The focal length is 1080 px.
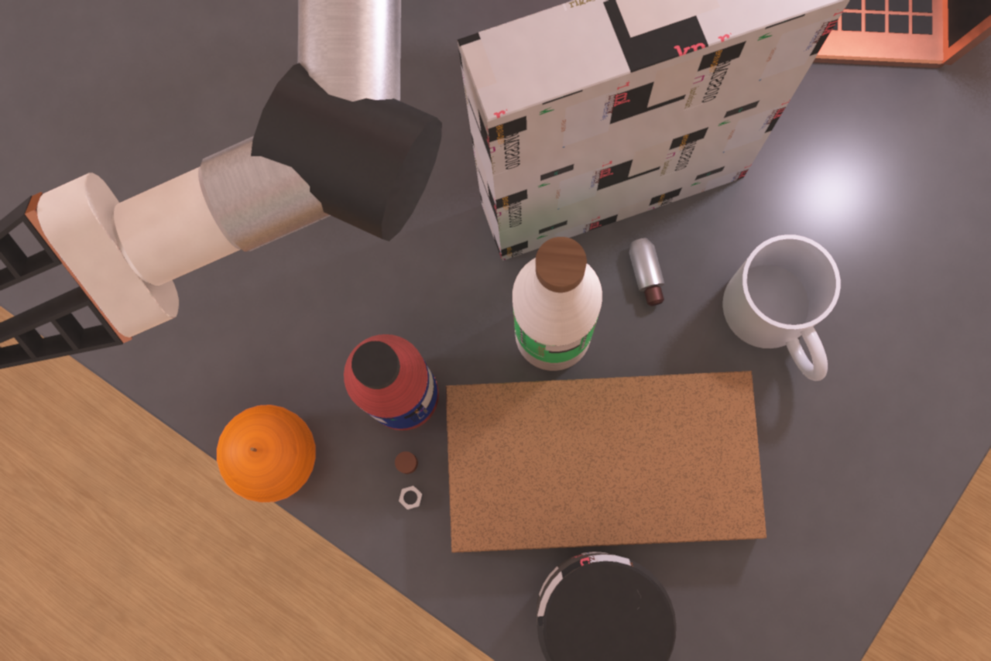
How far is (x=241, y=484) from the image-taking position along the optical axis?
2.579ft

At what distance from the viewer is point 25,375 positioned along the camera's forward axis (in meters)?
1.62

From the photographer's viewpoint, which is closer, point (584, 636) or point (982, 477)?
point (584, 636)

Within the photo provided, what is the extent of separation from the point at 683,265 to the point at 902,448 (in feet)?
0.72

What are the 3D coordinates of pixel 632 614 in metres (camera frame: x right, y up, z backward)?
(0.086, -0.178, -0.679)

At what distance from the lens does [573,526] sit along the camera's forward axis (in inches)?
31.34

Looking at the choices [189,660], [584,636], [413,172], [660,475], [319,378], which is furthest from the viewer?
[189,660]

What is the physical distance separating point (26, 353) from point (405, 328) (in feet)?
1.08

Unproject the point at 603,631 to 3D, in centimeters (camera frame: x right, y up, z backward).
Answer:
(6.8, -18.9, -67.8)

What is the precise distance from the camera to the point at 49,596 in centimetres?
156.2

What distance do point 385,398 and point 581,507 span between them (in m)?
0.18

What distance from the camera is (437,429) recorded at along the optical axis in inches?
33.33

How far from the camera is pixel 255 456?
780 mm

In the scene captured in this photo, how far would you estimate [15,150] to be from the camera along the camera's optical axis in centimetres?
90.1

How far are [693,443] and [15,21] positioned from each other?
667 millimetres

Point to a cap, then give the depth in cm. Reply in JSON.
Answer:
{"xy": [406, 462], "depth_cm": 82.9}

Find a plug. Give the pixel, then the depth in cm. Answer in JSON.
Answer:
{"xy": [647, 270], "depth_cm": 84.4}

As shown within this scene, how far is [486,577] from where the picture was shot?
825 millimetres

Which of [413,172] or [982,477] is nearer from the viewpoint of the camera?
[413,172]
